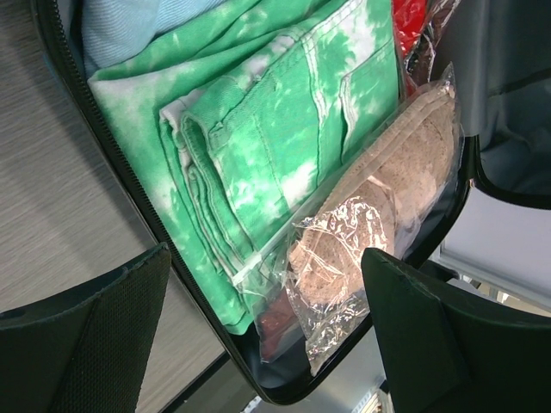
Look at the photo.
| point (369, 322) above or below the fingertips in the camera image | below |
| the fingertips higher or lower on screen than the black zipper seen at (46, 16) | lower |
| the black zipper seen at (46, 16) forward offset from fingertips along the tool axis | 2.3 inches |
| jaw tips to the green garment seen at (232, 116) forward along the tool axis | 3.1 inches |
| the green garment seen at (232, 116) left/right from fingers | 0.8 inches left |
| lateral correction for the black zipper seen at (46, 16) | 3.3 inches left |
